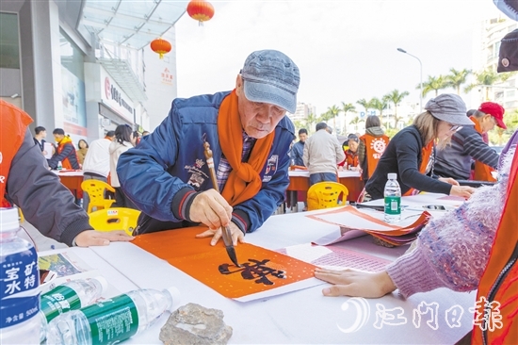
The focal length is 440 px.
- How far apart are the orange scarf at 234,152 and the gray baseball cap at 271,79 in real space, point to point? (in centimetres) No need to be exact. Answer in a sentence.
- That's roughly 26 cm.
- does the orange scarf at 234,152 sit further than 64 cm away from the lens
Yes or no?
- yes
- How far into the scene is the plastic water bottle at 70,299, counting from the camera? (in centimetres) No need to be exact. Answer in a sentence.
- I'd say 75 cm.
